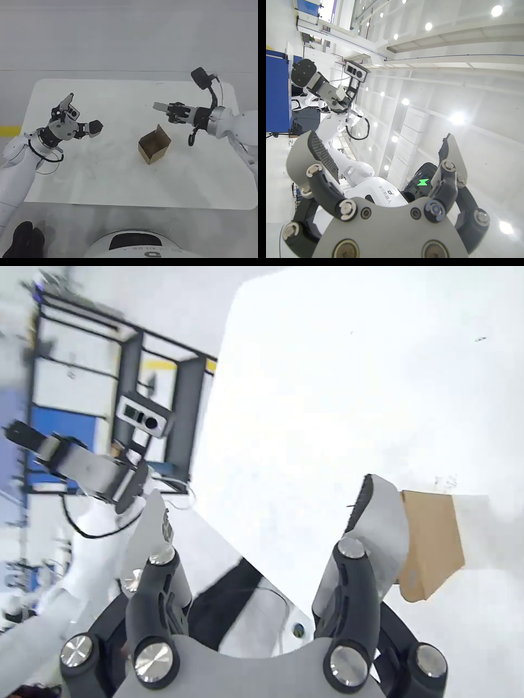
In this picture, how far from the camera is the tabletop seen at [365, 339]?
~38.6 cm
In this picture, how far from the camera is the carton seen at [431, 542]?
~22.4 cm
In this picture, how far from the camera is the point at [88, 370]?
~326.7 cm
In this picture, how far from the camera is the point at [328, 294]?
~43.8 cm
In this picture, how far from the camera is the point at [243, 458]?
~60.0 cm
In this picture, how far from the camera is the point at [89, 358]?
~332.3 cm
